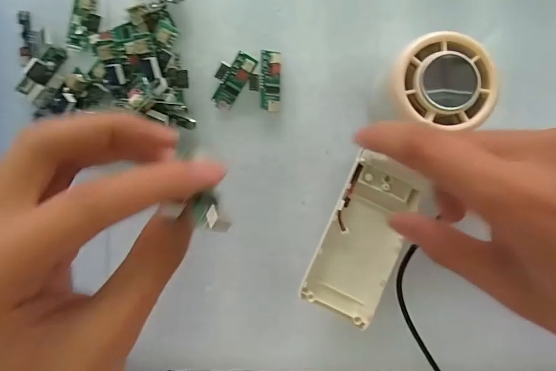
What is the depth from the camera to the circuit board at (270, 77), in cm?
24.7
